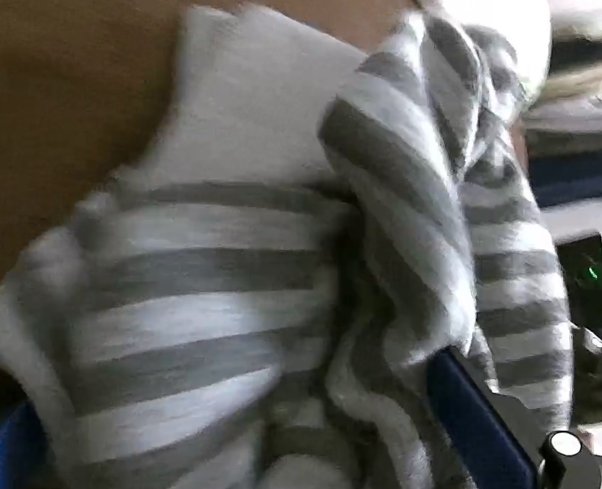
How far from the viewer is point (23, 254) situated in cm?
8.0

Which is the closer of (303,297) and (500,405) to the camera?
(500,405)

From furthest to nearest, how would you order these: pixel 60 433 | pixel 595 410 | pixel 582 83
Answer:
pixel 582 83
pixel 595 410
pixel 60 433

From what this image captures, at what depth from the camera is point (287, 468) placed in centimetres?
9.5

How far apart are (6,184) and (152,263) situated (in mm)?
37

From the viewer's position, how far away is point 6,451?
0.211 ft

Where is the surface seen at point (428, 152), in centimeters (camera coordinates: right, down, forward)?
(3.1, -2.2, 10.1)

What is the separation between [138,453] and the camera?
0.074 m

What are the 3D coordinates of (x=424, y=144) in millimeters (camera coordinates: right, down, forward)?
(30, -24, 101)

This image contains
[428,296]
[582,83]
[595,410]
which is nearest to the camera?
[428,296]

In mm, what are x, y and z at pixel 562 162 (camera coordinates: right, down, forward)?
(851, -252, 1206)

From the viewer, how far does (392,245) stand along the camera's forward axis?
0.104 metres

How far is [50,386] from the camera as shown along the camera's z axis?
75 mm

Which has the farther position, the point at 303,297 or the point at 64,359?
the point at 303,297

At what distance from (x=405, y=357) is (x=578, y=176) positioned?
1.408 metres

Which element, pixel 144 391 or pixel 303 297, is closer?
pixel 144 391

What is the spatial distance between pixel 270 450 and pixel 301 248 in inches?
2.04

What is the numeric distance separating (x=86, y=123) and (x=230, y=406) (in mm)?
75

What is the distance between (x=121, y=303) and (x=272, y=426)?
0.050 metres

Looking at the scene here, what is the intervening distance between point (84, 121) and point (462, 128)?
0.103 m

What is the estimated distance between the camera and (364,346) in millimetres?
112

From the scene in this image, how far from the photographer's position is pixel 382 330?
0.363 feet

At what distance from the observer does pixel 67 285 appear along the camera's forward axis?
8.1cm
